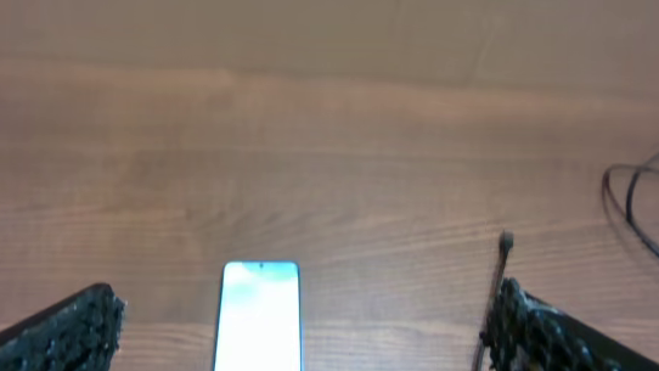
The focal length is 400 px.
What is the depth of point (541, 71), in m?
0.624
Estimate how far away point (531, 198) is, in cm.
49.2
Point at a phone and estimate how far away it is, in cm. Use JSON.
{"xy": [259, 313], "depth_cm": 36.2}
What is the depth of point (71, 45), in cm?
56.2
